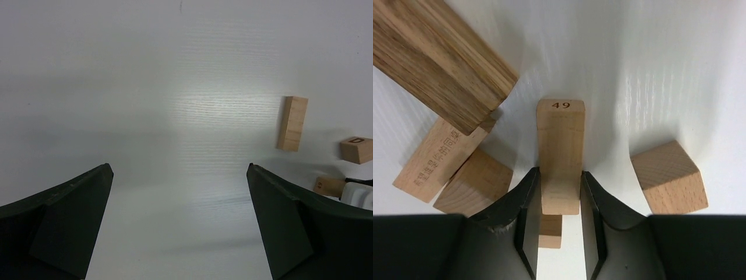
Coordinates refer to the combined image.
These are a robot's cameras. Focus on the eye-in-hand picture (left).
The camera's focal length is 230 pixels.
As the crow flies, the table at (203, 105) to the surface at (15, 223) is 25.2 cm.
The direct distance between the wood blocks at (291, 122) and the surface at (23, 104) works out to 33.7 cm.
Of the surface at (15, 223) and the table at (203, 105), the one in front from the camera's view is the surface at (15, 223).
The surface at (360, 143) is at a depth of 32.4 cm.
